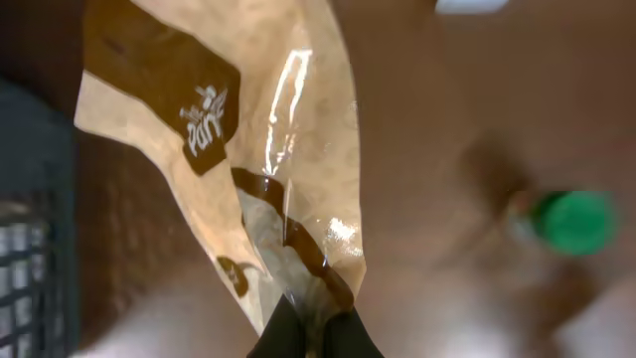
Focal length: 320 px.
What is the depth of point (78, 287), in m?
0.413
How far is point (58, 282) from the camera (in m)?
0.403
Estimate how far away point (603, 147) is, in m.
0.422
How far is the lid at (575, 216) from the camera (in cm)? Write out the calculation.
Physical size ≈ 6.7 cm
Opposite edges: (575, 191), (575, 255)
Size in the image = 255 − 191 = 64 px
Distance from the camera = focal length × physical size / size in the image = 320 × 6.7 / 64 = 33.5 cm
